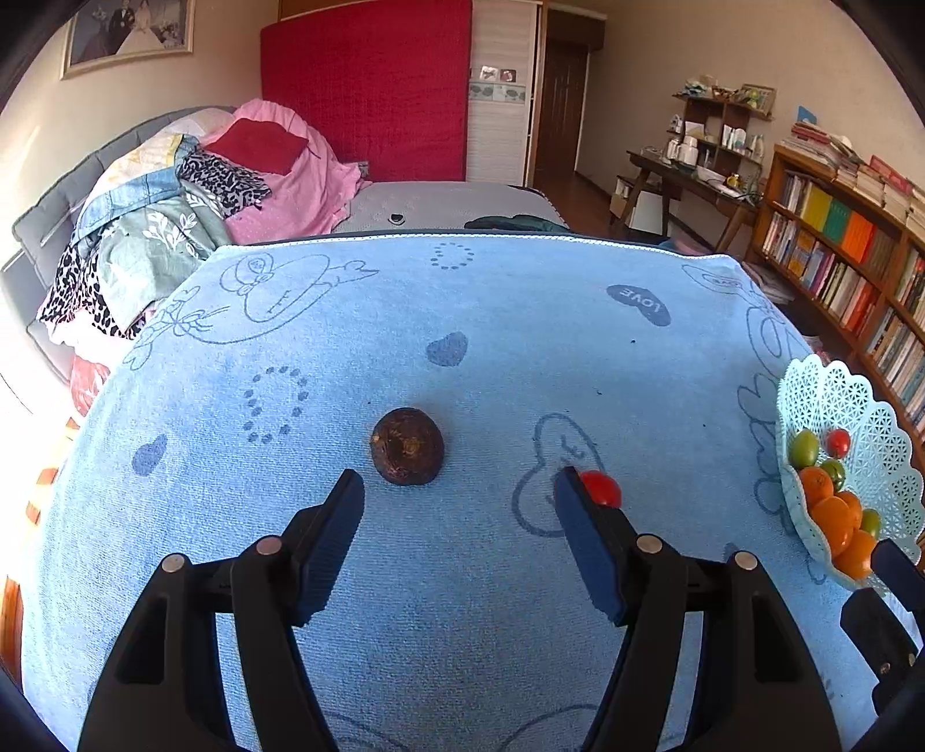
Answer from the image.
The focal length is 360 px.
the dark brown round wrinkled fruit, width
39 mm.
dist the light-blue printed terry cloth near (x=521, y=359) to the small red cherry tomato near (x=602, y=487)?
123 mm.
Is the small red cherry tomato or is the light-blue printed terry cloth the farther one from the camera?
The light-blue printed terry cloth.
